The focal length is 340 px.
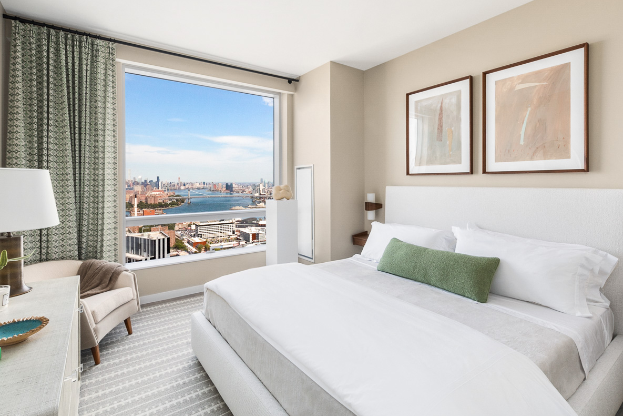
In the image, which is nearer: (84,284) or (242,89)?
(84,284)

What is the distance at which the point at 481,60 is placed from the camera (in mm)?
2870

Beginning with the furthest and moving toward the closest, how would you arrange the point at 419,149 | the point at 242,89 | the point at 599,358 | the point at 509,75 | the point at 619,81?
the point at 242,89 > the point at 419,149 > the point at 509,75 > the point at 619,81 > the point at 599,358

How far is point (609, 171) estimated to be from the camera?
7.18 feet

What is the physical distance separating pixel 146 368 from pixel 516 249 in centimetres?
264

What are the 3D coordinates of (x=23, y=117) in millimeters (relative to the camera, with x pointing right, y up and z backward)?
(-2358, 743, -2885)

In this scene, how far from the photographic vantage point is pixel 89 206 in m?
3.18

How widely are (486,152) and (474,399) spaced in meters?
2.32

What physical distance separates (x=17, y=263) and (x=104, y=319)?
88 cm

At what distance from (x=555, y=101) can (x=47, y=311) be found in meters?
3.34

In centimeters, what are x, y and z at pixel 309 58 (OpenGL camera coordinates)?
(0, 164, -375)

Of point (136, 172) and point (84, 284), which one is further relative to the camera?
point (136, 172)

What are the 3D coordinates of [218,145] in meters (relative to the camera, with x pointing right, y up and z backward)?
(-1.12, 0.76, -4.16)

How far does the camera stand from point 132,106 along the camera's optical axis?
12.0 ft

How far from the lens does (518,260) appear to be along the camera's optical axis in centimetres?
210

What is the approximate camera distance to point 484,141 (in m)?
2.84

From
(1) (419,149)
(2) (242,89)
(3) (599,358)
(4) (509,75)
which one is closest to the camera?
(3) (599,358)

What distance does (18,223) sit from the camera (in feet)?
5.45

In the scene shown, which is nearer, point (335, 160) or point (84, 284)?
point (84, 284)

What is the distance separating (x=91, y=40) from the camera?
3.18m

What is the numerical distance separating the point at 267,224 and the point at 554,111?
2943 millimetres

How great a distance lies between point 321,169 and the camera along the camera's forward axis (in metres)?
3.99

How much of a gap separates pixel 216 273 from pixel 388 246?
2.25m
